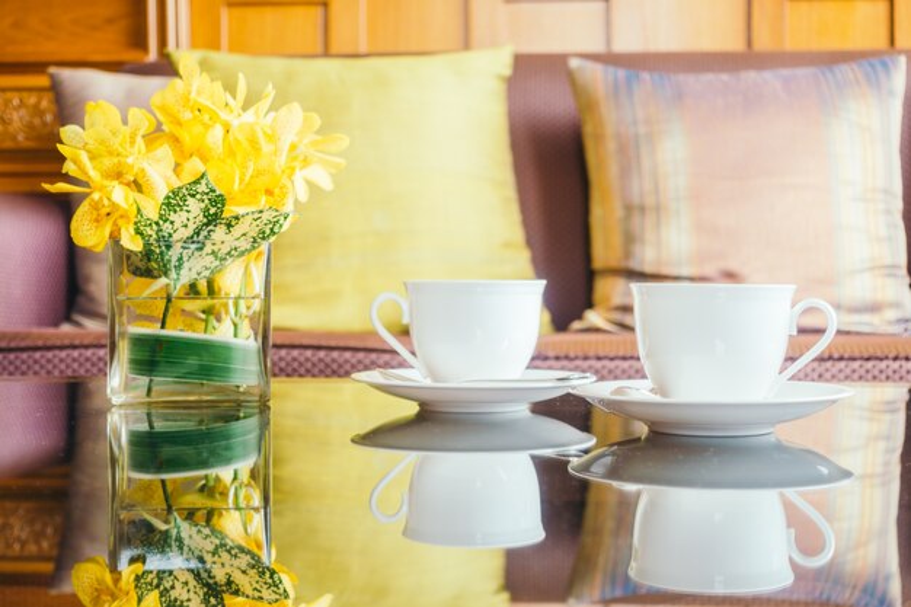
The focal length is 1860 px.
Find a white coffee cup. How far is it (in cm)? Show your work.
Position in the image: (721, 338)
Opposite edges: (636, 338), (834, 335)
Apparent size = sqrt((834 - 636)**2 + (338 - 335)**2) = 198 px
Real size ~ 11.6 cm
Depth = focal length * real size / apparent size = 1860 * 11.6 / 198 = 109.0 cm
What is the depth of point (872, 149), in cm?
223.4
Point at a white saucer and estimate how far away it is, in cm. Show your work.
Position in the image: (713, 412)
Opposite edges: (574, 392), (850, 395)
Apparent size = sqrt((850 - 574)**2 + (395 - 392)**2) = 276 px
Real size ~ 15.7 cm
Depth = focal length * real size / apparent size = 1860 * 15.7 / 276 = 105.8 cm
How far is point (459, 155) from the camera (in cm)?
227.9
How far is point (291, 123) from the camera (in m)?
1.175
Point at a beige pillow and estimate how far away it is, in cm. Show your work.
Position in the image: (73, 114)
Opposite edges: (85, 326), (99, 70)
Apparent size = sqrt((99 - 85)**2 + (326 - 70)**2) = 256 px
Real size ~ 32.8 cm
Depth = focal length * real size / apparent size = 1860 * 32.8 / 256 = 238.3 cm
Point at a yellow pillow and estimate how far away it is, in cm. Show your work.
Position in the image: (393, 179)
Opposite edges: (361, 328), (419, 57)
Apparent size = sqrt((419 - 361)**2 + (328 - 57)**2) = 277 px
Real size ~ 33.5 cm
Depth = focal length * real size / apparent size = 1860 * 33.5 / 277 = 224.9 cm
